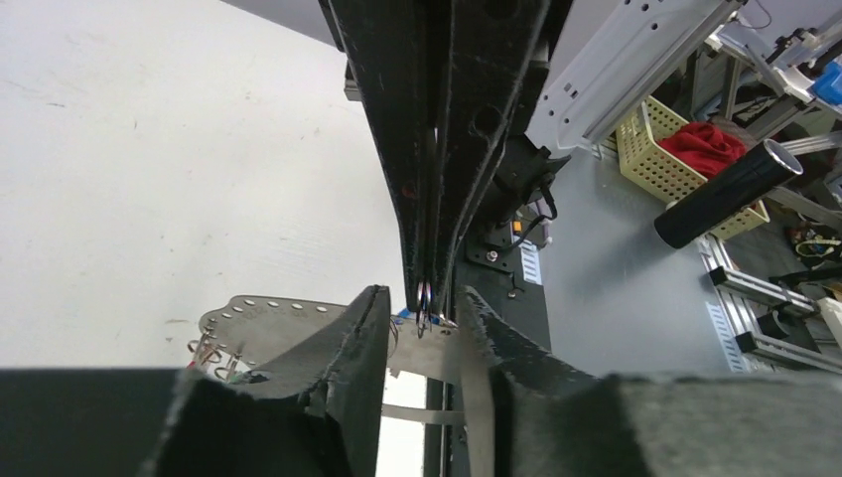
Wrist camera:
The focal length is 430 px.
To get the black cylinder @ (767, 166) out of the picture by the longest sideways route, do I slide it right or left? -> left
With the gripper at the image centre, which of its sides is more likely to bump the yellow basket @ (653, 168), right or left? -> right
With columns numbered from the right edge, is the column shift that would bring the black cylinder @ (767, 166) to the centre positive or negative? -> positive
